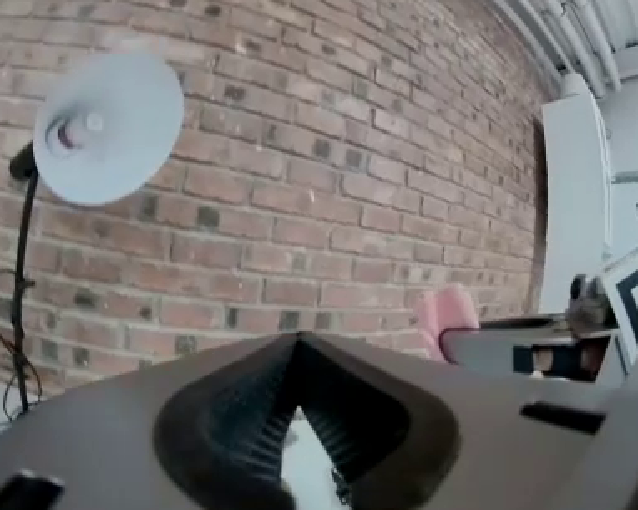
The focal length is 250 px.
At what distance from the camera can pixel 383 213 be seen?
57.3cm

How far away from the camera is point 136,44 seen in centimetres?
28.7

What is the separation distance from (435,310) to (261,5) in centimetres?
64.0

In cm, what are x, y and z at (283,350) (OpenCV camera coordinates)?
(-1.4, 3.8, 9.8)

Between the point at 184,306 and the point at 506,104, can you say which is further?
the point at 506,104

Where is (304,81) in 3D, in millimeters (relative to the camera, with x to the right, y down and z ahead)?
(-24, -361, 446)

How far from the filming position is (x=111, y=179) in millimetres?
206

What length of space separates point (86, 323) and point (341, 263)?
1.659 feet

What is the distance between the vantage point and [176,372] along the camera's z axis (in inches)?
2.76

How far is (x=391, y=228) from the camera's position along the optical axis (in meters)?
0.59

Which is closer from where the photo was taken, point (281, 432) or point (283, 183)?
point (281, 432)

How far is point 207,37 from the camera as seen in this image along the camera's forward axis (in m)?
0.34

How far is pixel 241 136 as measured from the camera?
41.0cm

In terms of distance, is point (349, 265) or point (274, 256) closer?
point (274, 256)

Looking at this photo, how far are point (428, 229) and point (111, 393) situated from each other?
0.70 meters

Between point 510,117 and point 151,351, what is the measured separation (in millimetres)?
1414

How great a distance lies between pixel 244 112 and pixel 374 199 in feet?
1.11

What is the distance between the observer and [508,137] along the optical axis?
2.728 ft

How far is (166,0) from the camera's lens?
285 millimetres

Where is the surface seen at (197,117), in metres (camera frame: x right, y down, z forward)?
(-0.215, -0.240, 0.371)

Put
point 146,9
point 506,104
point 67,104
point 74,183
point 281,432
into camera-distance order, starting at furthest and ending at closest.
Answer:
point 506,104 > point 146,9 > point 74,183 > point 67,104 > point 281,432

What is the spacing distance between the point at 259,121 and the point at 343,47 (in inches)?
11.74

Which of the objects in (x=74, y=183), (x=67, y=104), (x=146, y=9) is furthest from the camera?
(x=146, y=9)
